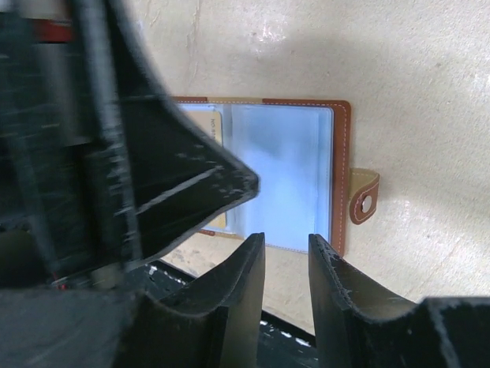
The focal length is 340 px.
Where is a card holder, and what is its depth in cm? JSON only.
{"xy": [286, 136], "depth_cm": 21.6}
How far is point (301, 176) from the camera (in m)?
0.219
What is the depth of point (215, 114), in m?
0.232
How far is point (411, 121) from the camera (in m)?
0.195
